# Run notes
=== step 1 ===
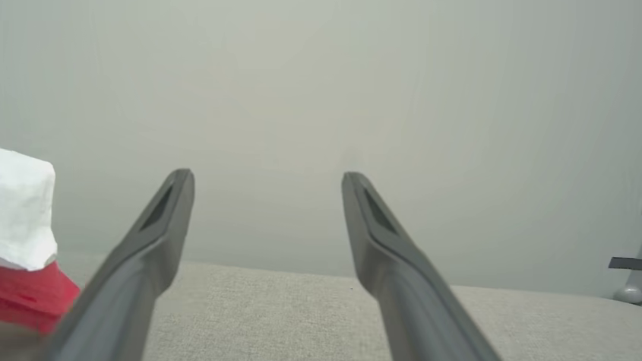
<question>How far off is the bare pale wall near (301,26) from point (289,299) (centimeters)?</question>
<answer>37.0 centimetres</answer>
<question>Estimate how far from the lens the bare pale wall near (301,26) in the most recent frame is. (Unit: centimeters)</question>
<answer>52.8 centimetres</answer>
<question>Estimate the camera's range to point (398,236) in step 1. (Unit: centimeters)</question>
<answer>8.8 centimetres</answer>
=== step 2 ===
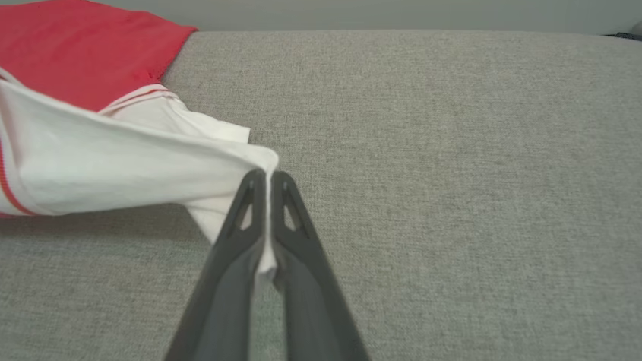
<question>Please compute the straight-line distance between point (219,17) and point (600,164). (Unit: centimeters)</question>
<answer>41.4 centimetres</answer>
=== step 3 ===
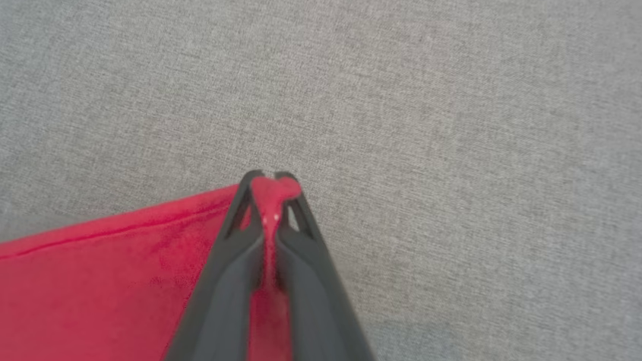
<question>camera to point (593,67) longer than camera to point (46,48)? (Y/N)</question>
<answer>Y</answer>
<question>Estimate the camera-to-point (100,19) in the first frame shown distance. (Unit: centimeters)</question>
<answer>52.7 centimetres</answer>
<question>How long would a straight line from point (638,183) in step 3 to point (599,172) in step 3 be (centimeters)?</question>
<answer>2.0 centimetres</answer>
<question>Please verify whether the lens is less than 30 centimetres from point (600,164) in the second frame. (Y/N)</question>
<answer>Y</answer>
